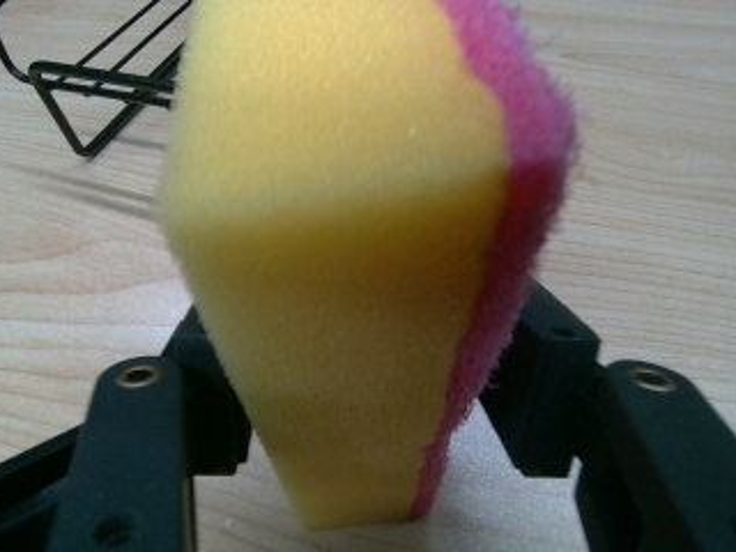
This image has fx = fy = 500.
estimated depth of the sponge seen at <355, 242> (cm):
4
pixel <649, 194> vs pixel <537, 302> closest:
pixel <537, 302>
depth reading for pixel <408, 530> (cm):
12
